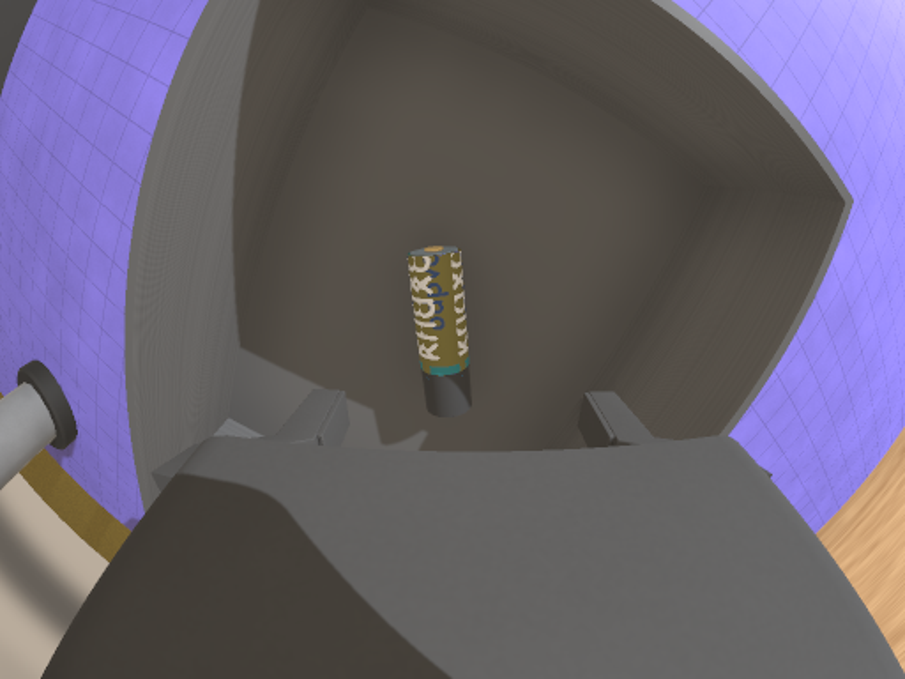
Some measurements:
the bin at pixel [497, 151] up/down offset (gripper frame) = up: 71mm
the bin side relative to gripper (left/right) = right
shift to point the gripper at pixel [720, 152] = right: 91mm; up: 78mm
